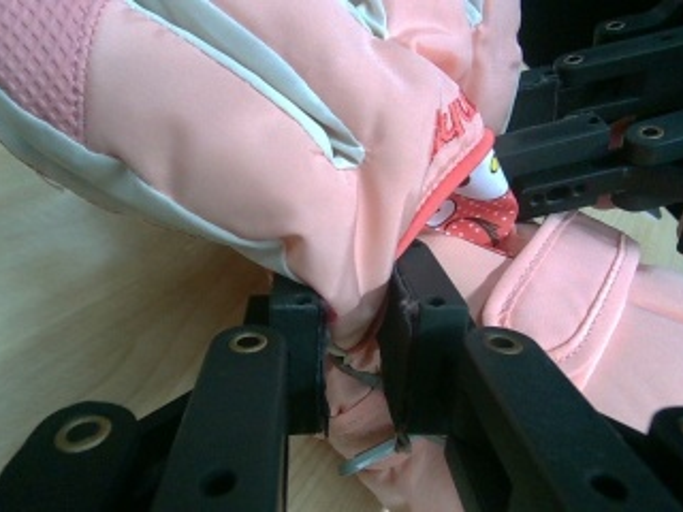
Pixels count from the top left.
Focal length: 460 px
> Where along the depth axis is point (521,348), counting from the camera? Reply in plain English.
Close to 6.9 cm.
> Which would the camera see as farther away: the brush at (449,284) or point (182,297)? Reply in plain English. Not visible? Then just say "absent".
absent
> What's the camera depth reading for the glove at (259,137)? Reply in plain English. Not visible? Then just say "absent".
I'd estimate 7.2 cm.
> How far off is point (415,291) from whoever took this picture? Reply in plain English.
8.0 cm or so.
